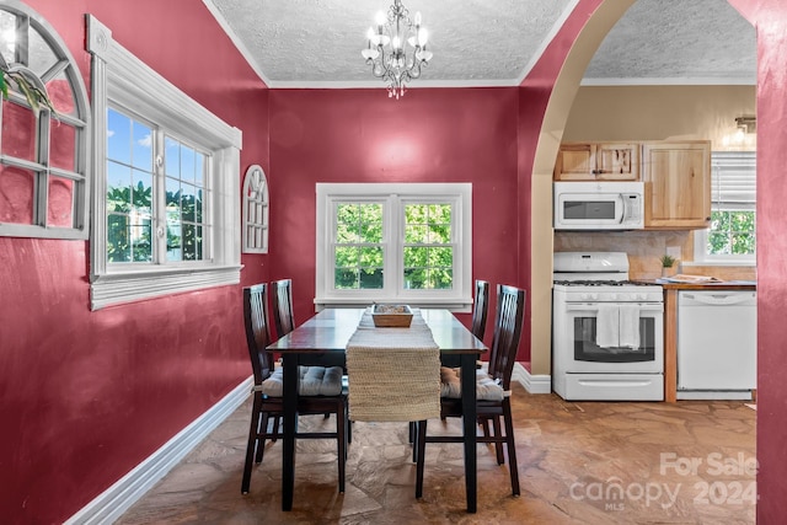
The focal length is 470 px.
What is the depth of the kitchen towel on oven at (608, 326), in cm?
368.6
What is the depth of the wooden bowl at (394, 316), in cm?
255.1
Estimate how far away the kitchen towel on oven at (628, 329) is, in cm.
368.8
